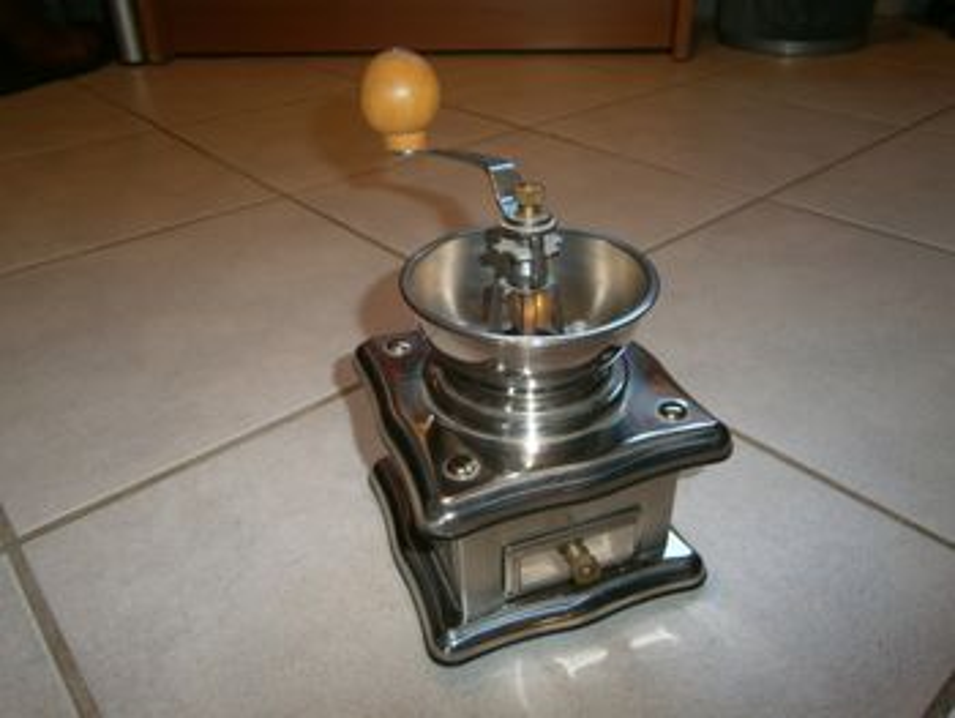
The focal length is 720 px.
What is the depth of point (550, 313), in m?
0.230
